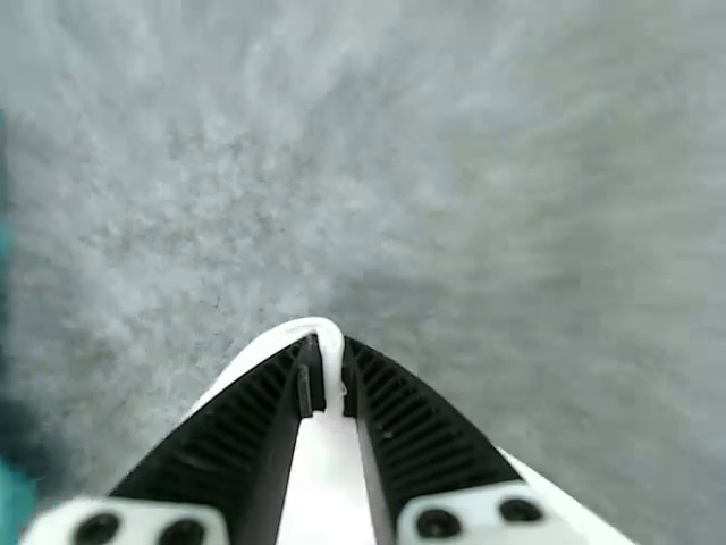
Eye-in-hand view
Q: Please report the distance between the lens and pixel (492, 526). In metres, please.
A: Pixel (492, 526) lies at roughly 0.072 m from the camera.
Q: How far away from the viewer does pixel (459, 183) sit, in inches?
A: Pixel (459, 183) has a depth from the camera of 6.3 in.
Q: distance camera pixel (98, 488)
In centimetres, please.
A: The z-distance from the camera to pixel (98, 488) is 16.8 cm.
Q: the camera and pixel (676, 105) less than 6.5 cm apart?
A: no
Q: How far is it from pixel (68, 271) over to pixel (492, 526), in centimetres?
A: Going straight from pixel (68, 271) to pixel (492, 526) covers 13.4 cm.
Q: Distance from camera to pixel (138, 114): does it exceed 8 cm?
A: yes
